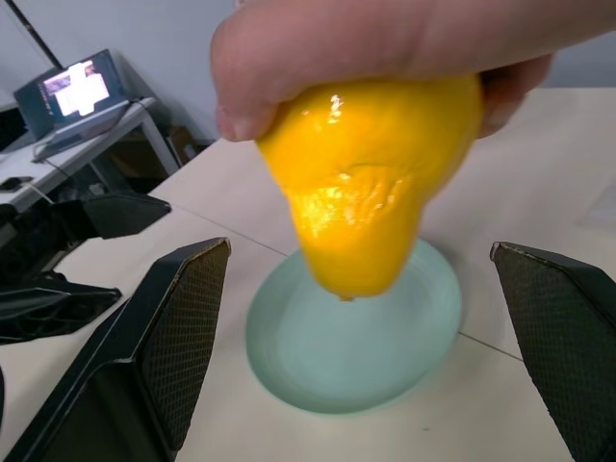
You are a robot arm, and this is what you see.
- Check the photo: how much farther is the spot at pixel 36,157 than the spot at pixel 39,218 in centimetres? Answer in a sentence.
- The distance from the camera to the spot at pixel 36,157 exceeds that to the spot at pixel 39,218 by 87.5 centimeters.
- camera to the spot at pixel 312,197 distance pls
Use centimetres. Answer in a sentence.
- The camera sees the spot at pixel 312,197 at a depth of 10.4 centimeters.
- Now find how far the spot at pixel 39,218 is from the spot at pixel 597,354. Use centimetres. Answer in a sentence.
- The spot at pixel 39,218 lies at a distance from the spot at pixel 597,354 of about 25.9 centimeters.
